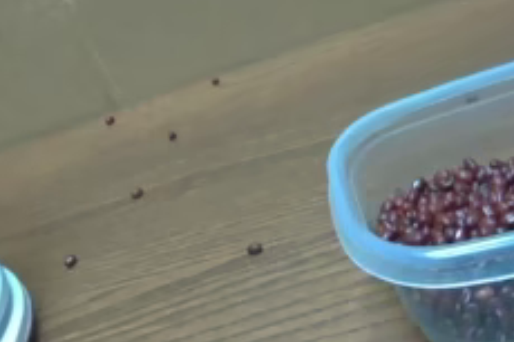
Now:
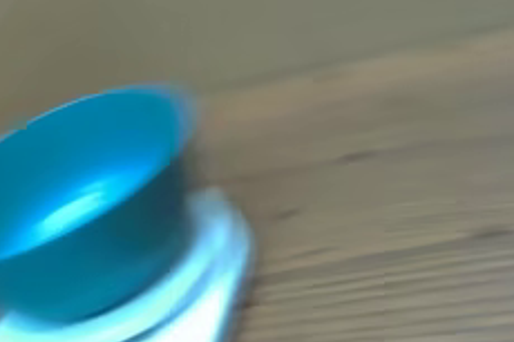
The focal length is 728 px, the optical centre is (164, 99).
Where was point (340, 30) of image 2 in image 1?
[119, 74]
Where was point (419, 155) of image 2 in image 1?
[194, 186]
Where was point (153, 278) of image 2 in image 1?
out of view
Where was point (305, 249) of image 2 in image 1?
[93, 293]
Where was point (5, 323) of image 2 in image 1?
out of view
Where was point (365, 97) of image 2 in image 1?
[146, 136]
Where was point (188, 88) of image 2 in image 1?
out of view
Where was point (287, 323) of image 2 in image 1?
out of view
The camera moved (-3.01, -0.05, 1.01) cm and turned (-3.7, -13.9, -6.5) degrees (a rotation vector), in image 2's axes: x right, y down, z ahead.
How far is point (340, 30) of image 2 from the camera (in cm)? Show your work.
In image 1: (119, 74)
Lens distortion: small
Without the rotation = (119, 74) rotated by (3.7, 13.9, 6.5) degrees = (303, 31)
Shift in x = 303 - 340 = -37 px
Pixels from centre = 303 - 164 = 139 px
Depth = (focal length × move right - pixels from centre × move ahead) / shift = (728 × (-3.01) - 139 × 1.01) / (-37) = (-2191.28 - 140.39) / (-37) = -2331.67 / (-37) = 63.0 cm
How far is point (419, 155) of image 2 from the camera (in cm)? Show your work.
In image 1: (194, 186)
Lens distortion: small
Without the rotation = (194, 186) rotated by (3.7, 13.9, 6.5) degrees = (367, 154)
Shift in x = 367 - 419 = -52 px
Pixels from centre = 367 - 164 = 203 px
Depth = (focal length × move right - pixels from centre × move ahead) / shift = (728 × (-3.01) - 203 × 1.01) / (-52) = (-2191.28 - 205.03) / (-52) = -2396.31 / (-52) = 46.1 cm
